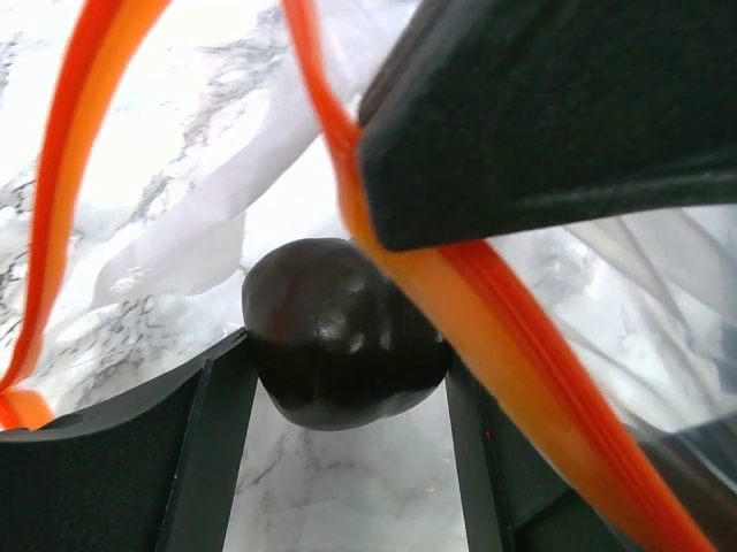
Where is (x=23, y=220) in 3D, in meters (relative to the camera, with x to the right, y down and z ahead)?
(-0.147, -0.026, 0.188)

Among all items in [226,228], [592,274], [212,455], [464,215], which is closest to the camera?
[464,215]

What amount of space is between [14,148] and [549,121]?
0.808 feet

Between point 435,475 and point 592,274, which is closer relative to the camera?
point 435,475

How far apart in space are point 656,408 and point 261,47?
0.31 metres

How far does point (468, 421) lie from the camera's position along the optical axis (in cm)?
11.9

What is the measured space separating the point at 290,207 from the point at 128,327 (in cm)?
9.4

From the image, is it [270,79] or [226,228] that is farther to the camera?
[270,79]

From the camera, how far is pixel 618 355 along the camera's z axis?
24.7 centimetres

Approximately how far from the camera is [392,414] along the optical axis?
0.13 metres

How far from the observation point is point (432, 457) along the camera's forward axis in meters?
0.19

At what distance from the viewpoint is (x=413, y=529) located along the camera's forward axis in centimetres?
17.5

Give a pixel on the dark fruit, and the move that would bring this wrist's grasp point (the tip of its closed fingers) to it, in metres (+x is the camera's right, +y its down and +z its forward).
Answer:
(334, 328), offset (-0.003, -0.007, -0.034)

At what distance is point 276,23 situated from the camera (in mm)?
299

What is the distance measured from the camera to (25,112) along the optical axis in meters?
0.21

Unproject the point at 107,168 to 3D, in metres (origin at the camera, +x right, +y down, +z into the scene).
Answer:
(-0.125, -0.054, 0.211)

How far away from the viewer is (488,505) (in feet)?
0.33

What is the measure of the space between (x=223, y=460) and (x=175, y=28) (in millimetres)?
266
